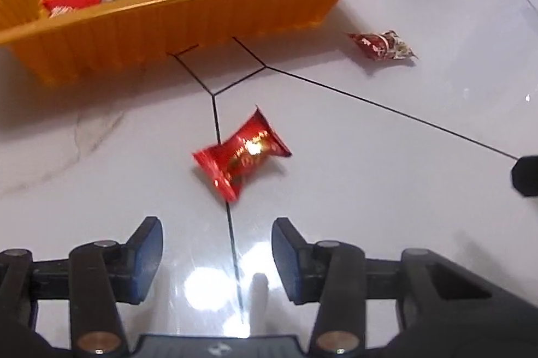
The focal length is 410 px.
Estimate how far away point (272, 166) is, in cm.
23.2
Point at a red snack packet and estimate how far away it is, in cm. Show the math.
Location: (228, 162)
Edges: (211, 179), (275, 133)
Size in pixels = √((275 − 211)² + (179 − 133)²) = 79 px
Physical size ≈ 4.3 cm
Depth = focal length × physical size ÷ size in pixels = 410 × 4.3 ÷ 79 = 22.3 cm
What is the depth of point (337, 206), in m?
0.22
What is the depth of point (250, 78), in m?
0.27
